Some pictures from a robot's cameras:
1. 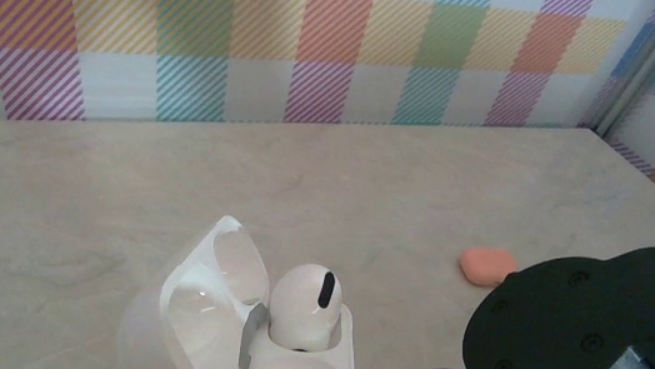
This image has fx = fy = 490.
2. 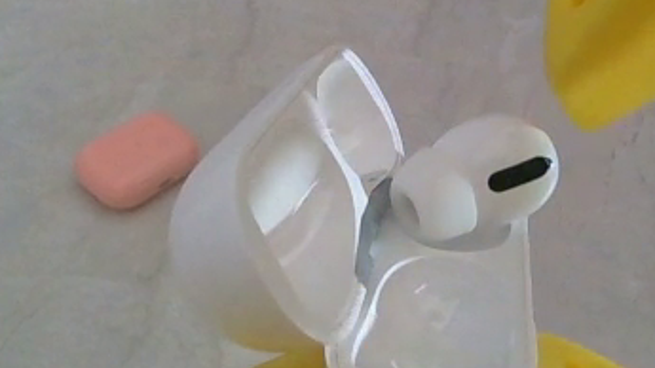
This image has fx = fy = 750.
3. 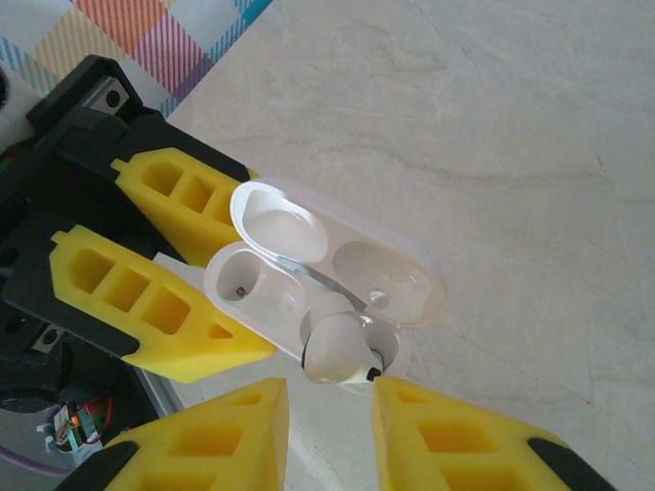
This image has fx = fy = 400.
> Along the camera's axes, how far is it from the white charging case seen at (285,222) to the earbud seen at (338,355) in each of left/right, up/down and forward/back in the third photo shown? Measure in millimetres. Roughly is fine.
right: 14, down: 33 and back: 10
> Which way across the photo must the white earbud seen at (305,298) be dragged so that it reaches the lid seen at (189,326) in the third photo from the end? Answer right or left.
left
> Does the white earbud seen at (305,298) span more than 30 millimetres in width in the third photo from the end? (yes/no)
No.
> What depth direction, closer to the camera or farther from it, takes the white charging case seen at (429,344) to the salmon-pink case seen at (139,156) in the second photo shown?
farther
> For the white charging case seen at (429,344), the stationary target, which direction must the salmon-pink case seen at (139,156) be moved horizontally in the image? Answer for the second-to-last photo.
right
